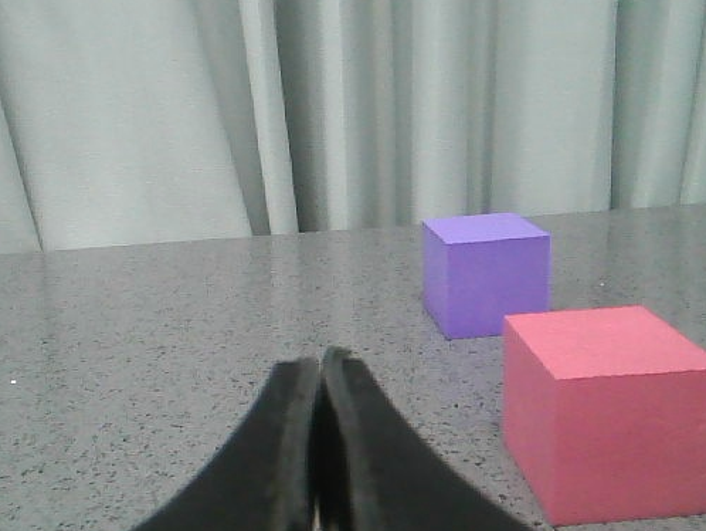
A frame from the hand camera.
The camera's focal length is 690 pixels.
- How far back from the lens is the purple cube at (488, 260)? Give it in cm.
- Approx. 40.3 centimeters.
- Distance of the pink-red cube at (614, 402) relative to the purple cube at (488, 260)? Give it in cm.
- Approx. 16.8 centimeters.
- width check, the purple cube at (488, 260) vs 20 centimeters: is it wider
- No.
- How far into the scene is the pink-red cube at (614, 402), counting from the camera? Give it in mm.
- Approx. 242 millimeters.
